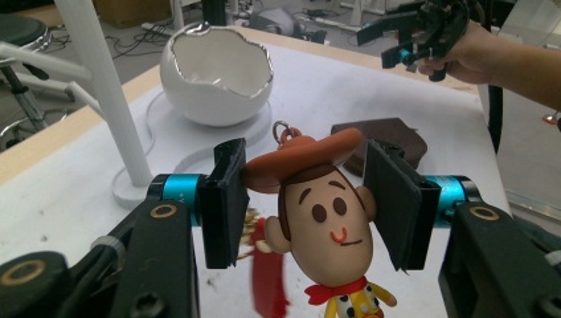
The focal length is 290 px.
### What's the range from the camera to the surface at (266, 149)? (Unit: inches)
It's roughly 14 in from the lens.

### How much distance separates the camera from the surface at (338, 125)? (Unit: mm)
Close to 374 mm.

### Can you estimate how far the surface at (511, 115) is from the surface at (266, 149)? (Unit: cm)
Just about 197 cm.

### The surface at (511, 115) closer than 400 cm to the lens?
yes

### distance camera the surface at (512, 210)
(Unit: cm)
Looks like 117 cm.

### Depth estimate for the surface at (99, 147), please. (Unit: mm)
Somewhere near 341 mm.

